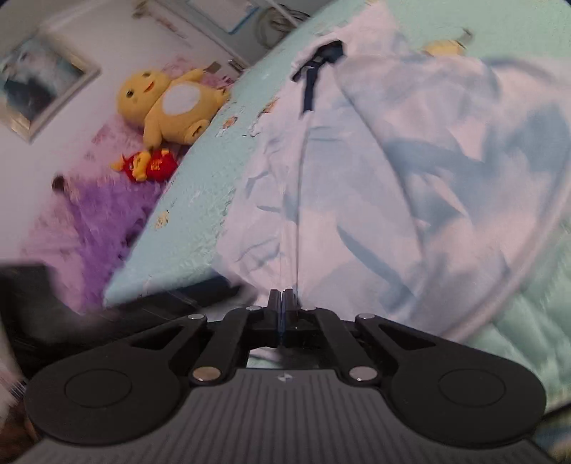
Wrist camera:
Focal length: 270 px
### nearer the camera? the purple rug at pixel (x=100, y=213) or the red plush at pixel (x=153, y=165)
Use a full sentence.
Comparing the purple rug at pixel (x=100, y=213) and the red plush at pixel (x=153, y=165), the smaller distance from the camera belongs to the purple rug.

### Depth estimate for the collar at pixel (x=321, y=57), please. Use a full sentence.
The collar at pixel (x=321, y=57) appears at a camera distance of 37 cm.

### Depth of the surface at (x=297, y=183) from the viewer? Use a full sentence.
The z-distance from the camera to the surface at (x=297, y=183) is 21 cm.

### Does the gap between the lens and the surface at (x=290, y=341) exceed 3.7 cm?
yes

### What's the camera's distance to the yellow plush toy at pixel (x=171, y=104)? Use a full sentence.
Relative to the camera, the yellow plush toy at pixel (x=171, y=104) sits at a depth of 115 cm.

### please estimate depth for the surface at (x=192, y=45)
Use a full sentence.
The surface at (x=192, y=45) is at a depth of 185 cm.

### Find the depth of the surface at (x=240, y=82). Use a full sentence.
Seen from the camera, the surface at (x=240, y=82) lies at a depth of 133 cm.

